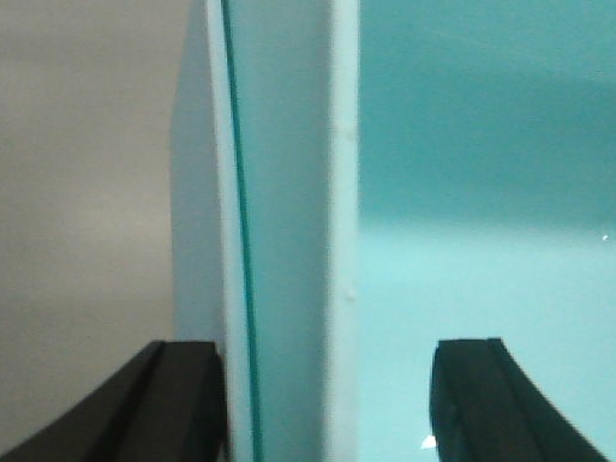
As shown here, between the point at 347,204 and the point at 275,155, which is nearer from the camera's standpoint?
the point at 347,204

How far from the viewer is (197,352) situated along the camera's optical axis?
10.3cm

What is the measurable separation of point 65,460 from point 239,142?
0.068 metres

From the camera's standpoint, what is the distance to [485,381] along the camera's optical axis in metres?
0.091

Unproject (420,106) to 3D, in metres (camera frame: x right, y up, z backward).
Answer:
(0.044, 0.049, -0.230)

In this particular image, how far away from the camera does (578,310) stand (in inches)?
9.25

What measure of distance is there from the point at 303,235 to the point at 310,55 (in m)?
0.027

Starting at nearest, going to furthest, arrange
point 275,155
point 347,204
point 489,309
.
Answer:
point 347,204, point 275,155, point 489,309

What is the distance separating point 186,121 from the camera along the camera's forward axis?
0.206m

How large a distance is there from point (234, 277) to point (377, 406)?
14.7 cm

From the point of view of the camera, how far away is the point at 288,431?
9.4 centimetres

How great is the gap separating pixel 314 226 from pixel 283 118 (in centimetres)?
2.3

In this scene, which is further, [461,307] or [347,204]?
[461,307]

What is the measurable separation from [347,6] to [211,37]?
0.056 m

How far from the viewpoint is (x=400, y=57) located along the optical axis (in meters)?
0.229

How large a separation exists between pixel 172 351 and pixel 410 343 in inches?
5.92

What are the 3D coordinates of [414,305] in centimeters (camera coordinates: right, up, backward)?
(4.2, -2.9, -23.5)

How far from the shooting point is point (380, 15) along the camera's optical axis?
0.225 meters

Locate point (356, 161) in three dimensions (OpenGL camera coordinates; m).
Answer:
(0.007, 0.009, -0.080)

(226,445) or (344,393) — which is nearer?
(344,393)

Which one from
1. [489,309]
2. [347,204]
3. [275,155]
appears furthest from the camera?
[489,309]

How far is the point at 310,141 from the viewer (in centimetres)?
8.6

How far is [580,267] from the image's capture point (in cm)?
23.5
